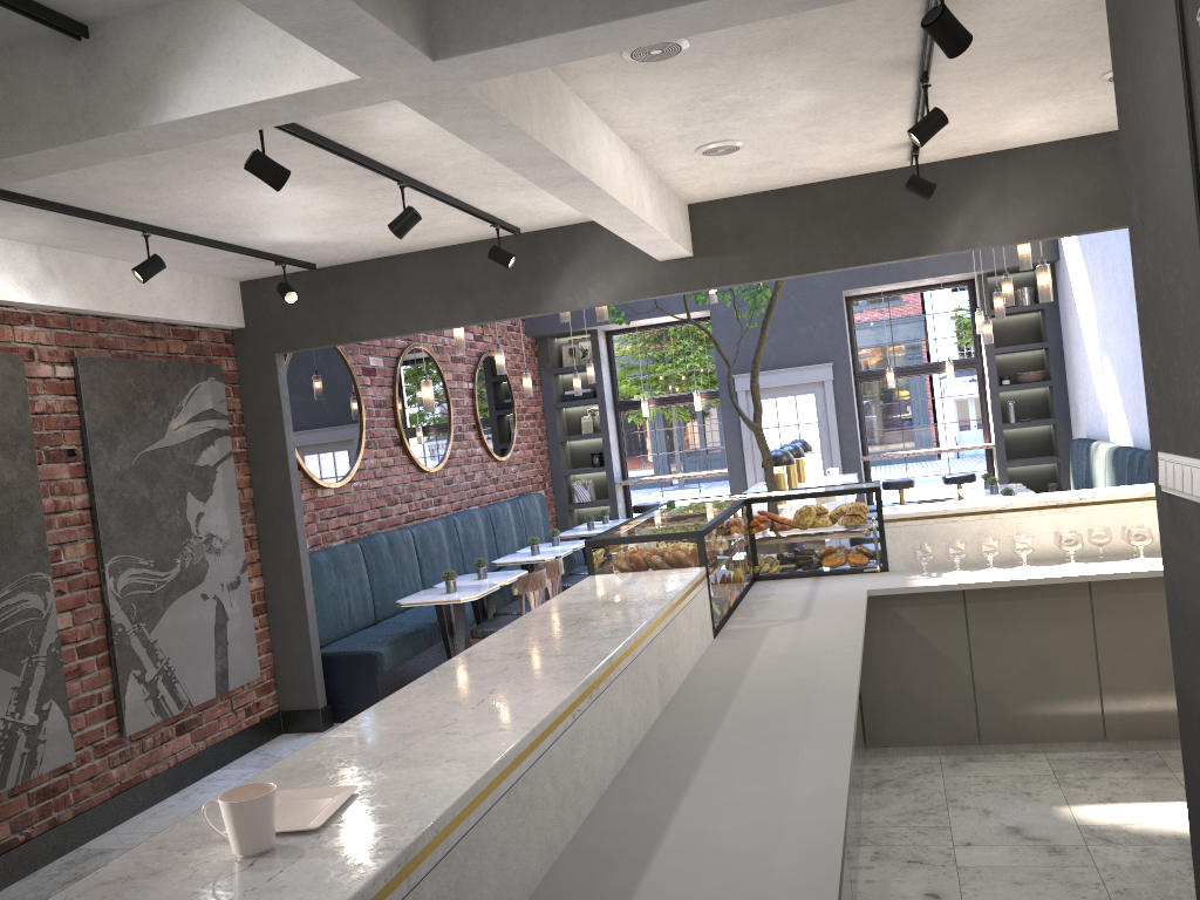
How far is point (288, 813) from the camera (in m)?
1.71
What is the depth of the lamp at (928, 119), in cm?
406.3
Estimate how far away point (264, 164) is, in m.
3.57
